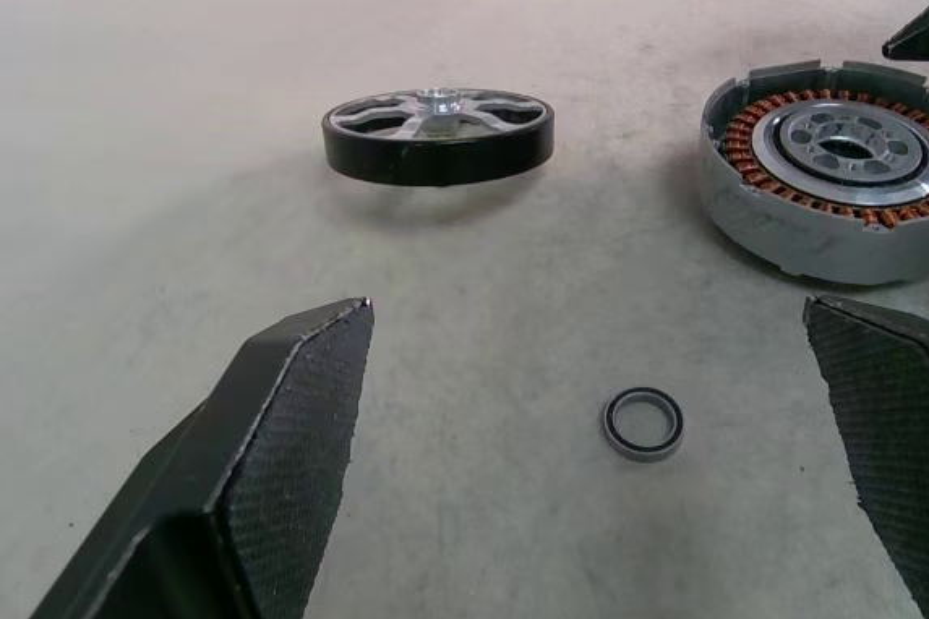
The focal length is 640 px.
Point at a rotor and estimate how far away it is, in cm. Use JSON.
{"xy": [438, 138], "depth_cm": 20.0}
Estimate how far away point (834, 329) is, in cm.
9.3
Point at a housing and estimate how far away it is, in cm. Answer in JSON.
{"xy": [853, 167], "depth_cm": 19.4}
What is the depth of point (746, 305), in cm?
18.7
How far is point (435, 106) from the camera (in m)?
0.232
